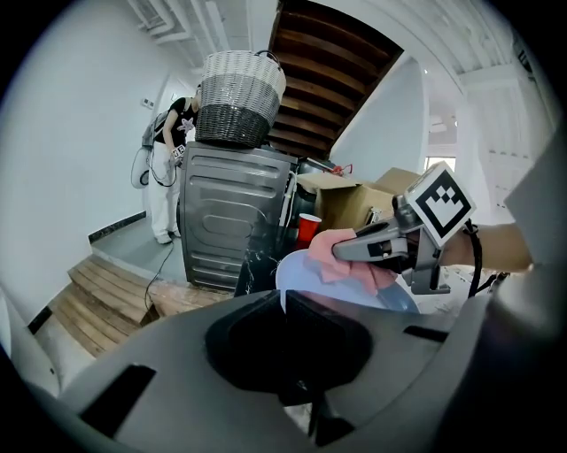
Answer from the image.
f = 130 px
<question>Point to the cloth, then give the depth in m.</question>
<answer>(333, 264), 0.21 metres</answer>
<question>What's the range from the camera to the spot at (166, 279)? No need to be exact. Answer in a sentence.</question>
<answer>The depth is 0.70 metres.</answer>
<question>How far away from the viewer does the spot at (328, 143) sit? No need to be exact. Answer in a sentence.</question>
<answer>Its depth is about 2.03 metres.</answer>
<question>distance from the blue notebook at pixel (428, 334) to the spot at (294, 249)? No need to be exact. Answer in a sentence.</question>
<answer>The camera can't see the blue notebook from here.</answer>
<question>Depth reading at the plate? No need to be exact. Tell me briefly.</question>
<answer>Approximately 0.25 metres.</answer>
